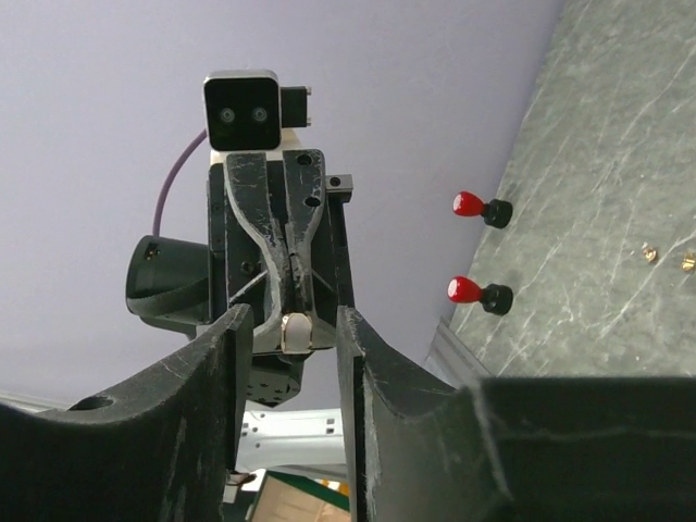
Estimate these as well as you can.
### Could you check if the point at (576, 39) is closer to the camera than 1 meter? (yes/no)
yes

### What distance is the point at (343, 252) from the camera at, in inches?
9.6

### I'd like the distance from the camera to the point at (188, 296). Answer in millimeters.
298

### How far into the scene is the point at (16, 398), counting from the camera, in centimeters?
73.4

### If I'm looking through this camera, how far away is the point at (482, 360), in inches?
26.1

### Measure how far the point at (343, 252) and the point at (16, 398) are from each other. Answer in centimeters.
76.9

